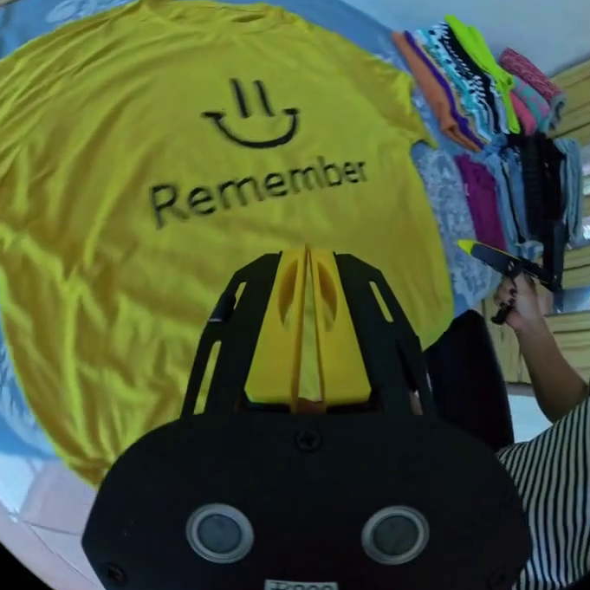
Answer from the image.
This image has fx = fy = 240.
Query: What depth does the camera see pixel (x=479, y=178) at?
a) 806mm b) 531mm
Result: a
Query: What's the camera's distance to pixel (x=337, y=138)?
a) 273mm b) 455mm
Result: b
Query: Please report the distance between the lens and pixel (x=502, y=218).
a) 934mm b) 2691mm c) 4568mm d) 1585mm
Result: a
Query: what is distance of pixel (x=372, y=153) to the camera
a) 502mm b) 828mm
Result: a
